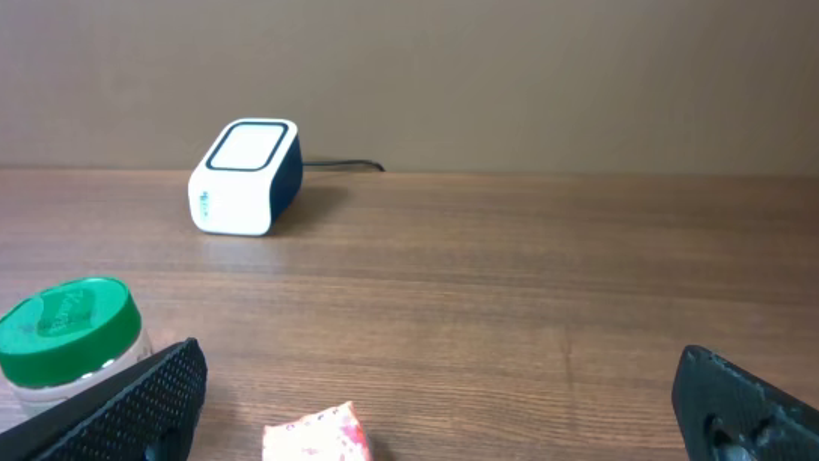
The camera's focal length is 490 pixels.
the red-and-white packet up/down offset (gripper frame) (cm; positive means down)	+15.4
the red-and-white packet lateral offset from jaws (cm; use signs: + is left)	+6.0
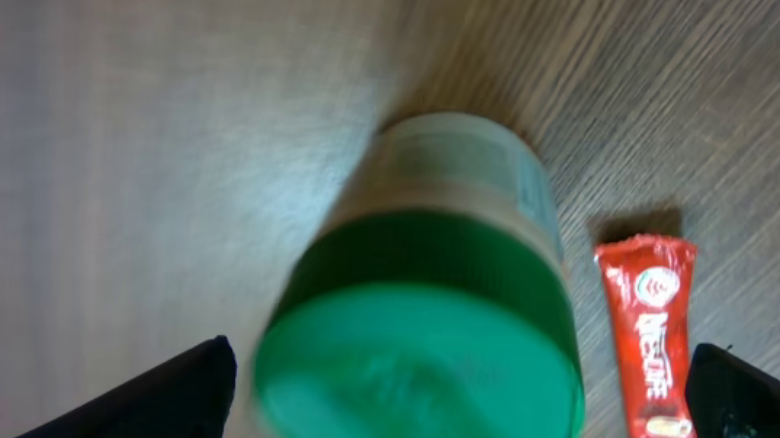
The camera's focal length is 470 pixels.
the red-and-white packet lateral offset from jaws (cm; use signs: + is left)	-6.4
